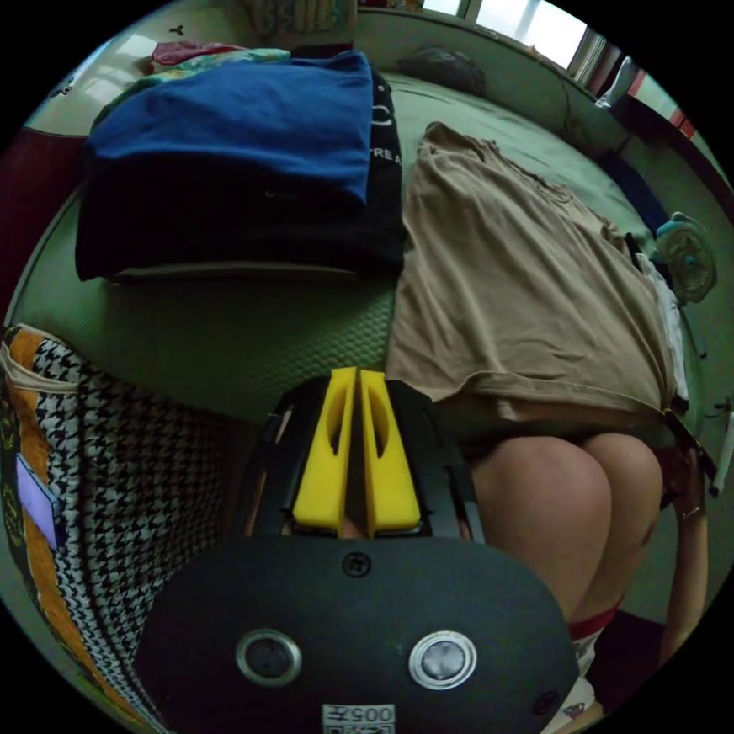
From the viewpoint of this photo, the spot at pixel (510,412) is 22.3cm away.
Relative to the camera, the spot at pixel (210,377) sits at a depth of 22.7cm.
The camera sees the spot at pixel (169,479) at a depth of 35.6cm.
